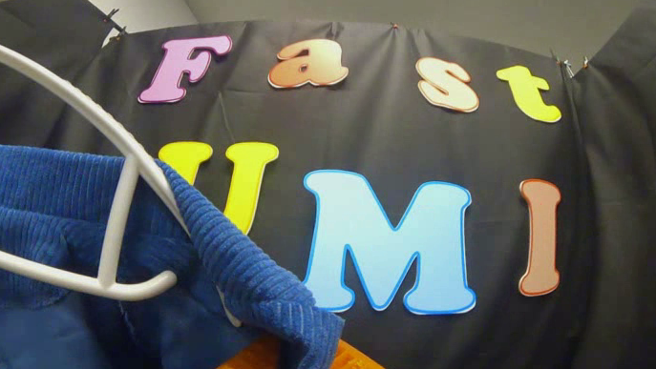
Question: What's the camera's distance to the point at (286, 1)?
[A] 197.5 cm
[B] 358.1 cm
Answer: [A]

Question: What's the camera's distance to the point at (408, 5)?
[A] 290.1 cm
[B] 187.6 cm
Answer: [B]

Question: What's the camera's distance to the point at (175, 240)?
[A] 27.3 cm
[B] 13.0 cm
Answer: [B]

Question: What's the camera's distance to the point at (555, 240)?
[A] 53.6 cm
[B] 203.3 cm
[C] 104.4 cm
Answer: [A]

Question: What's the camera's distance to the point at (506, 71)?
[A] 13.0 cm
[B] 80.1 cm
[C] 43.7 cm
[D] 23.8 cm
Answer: [B]

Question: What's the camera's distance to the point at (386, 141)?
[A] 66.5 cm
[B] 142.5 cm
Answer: [A]

